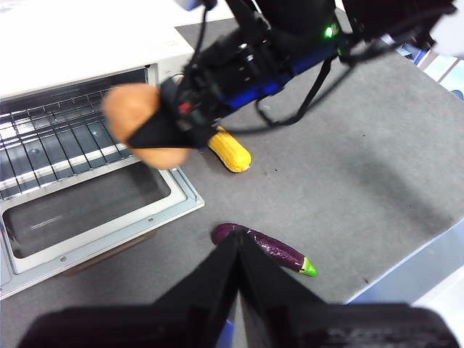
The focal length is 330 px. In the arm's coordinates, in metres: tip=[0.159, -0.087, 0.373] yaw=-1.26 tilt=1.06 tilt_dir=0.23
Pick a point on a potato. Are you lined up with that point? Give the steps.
Potato: at (134, 115)
Going straight down, the gripper lands: below the picture
Gap right in the picture ≈ -0.089 m
Gap up in the picture ≈ 0.198 m
Picture right, in the arm's axes = (cos(yaw), sin(yaw)) = (cos(-1.26), sin(-1.26)) = (0.306, -0.952)
Picture up, in the arm's axes = (-sin(yaw), cos(yaw)) = (0.952, 0.306)
Move = gap right × picture right + gap up × picture up = -0.089 × (0.306, -0.952) + 0.198 × (0.952, 0.306) = (0.161, 0.145) m
Target = tip + move = (0.159, -0.087) + (0.161, 0.145) = (0.320, 0.058) m
Distance to move = √(0.161² + 0.145²) = 0.217 m
Lined up (within 0.02 m)? 0.217 ≥ 0.02, so no
